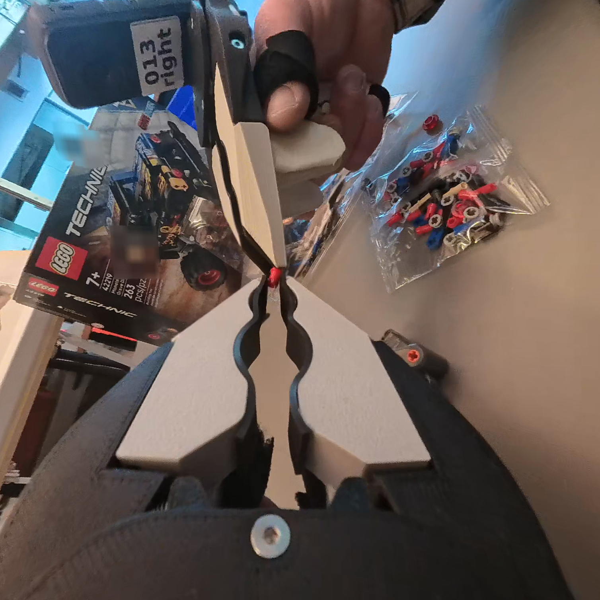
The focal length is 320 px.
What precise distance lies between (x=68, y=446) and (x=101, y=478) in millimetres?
12

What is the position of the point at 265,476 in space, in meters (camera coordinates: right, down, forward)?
(-0.027, 0.133, 0.232)

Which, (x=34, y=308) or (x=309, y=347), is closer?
(x=309, y=347)

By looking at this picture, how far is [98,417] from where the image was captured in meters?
0.07

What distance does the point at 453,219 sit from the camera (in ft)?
0.64

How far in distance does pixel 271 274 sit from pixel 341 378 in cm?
7.5

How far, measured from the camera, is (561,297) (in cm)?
15.2

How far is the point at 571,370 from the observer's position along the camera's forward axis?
14.0 cm

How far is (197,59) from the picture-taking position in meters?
0.18

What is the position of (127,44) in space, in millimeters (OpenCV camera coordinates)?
(-97, -141, 177)

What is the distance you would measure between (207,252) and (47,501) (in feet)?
1.05

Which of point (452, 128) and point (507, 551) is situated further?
point (452, 128)

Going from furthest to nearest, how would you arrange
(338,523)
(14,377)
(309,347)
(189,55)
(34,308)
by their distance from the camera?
(34,308), (14,377), (189,55), (309,347), (338,523)

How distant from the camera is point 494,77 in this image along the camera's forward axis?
0.22 m

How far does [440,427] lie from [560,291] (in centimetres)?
12.1

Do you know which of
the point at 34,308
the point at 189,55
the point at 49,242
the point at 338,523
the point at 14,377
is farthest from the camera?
the point at 34,308

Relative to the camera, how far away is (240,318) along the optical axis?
0.339 feet

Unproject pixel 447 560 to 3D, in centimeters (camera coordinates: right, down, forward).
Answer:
(2.1, 3.8, 4.7)

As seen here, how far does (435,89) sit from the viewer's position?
25.6 cm

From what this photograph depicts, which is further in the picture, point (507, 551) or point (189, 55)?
point (189, 55)

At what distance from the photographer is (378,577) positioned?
4.4 centimetres

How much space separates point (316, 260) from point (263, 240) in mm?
143

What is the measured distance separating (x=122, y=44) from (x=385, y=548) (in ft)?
0.81
